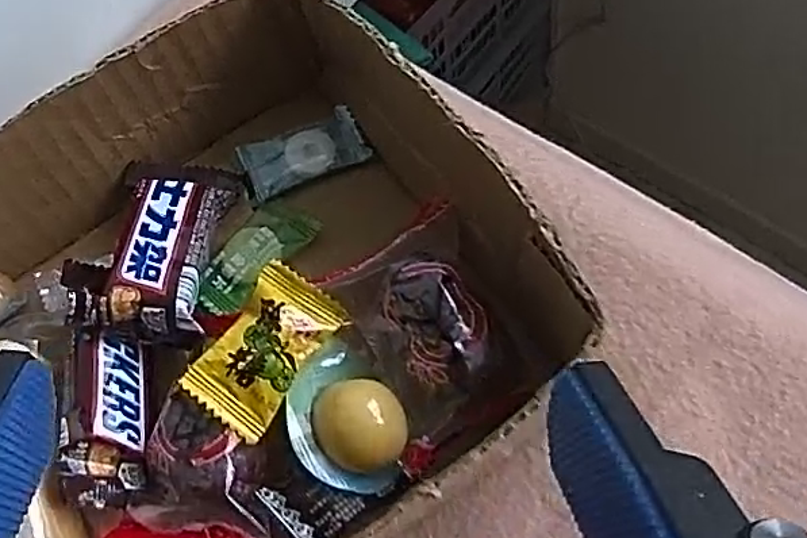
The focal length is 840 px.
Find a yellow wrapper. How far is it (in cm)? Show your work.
Position in the image: (239, 381)
Endpoints: (215, 416), (312, 286)
Apparent span = √((312 − 215)² + (416 − 286)²) = 162 px
Real span ≈ 4.8 cm
Distance = focal length × real span / apparent span = 840 × 4.8 / 162 = 24.9 cm
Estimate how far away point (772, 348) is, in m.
0.244
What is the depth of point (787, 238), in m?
0.923
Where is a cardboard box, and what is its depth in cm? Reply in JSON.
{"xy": [256, 64], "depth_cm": 30.3}
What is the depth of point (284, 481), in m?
0.227
